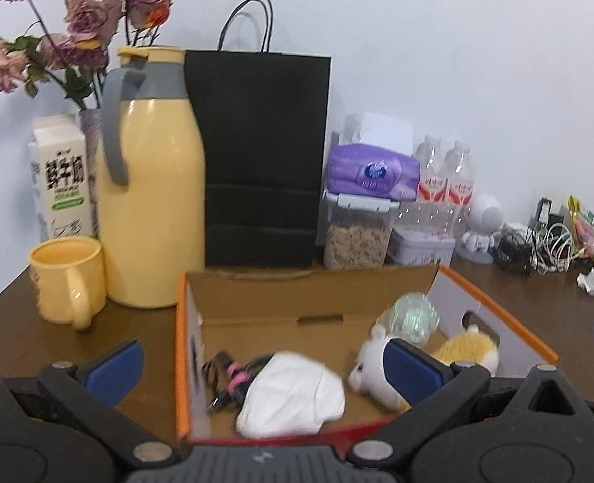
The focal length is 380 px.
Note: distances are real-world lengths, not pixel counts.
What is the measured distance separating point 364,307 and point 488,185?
0.456 metres

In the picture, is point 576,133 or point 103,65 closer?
point 103,65

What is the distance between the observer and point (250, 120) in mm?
520

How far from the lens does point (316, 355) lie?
388mm

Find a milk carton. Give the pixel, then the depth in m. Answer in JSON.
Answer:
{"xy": [60, 178], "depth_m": 0.440}

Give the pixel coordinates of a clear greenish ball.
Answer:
(410, 318)

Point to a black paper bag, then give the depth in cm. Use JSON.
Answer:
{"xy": [266, 154], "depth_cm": 53.7}

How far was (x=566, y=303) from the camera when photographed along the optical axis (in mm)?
549

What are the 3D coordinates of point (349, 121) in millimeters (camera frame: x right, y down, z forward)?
(90, -199, 605)

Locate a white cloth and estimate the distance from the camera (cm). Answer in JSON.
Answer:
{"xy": [292, 393], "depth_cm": 28.8}

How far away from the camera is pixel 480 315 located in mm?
390

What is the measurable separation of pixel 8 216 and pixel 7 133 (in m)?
0.173

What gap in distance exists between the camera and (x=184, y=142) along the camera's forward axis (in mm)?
406

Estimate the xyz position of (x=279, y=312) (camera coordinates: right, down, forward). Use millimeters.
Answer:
(-20, 83, 434)

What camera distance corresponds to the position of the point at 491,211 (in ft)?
2.194

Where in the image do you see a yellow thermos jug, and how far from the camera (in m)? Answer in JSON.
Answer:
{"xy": [150, 184], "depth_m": 0.388}

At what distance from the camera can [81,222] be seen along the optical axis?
0.485 meters

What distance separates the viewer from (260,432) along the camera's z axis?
24.7 centimetres

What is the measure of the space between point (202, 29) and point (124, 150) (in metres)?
0.321

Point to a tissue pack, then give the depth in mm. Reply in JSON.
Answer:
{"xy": [373, 171], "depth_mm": 533}

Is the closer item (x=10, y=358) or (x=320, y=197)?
(x=10, y=358)

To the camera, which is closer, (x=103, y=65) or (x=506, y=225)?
(x=103, y=65)
